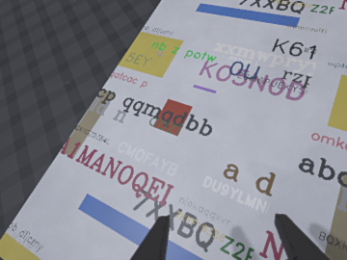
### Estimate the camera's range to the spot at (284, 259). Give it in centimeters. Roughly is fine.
Approximately 14 centimeters.

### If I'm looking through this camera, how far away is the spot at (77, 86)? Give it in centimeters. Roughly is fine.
Approximately 24 centimeters.

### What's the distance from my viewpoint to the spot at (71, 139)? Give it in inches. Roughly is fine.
Approximately 9 inches.

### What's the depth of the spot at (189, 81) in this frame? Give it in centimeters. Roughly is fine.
Approximately 20 centimeters.

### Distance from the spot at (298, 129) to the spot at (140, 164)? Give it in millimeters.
Approximately 115 millimeters.

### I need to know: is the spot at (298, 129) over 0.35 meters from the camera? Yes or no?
No.

